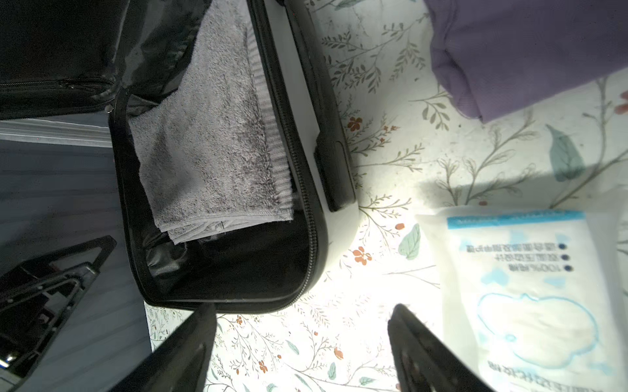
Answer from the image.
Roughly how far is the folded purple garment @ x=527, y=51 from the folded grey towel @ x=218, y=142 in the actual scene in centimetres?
~26.3 centimeters
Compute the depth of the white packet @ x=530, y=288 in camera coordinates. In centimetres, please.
~12.6 centimeters
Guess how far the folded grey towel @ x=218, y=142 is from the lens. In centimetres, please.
~25.6 centimeters
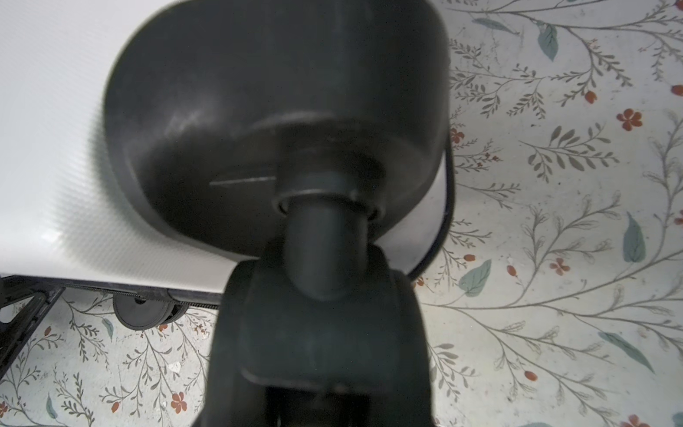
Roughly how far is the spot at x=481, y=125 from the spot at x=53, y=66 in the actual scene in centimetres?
~28.8 centimeters
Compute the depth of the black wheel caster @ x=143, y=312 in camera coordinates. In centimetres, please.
~26.4 centimeters
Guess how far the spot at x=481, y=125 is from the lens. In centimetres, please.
~27.4 centimeters
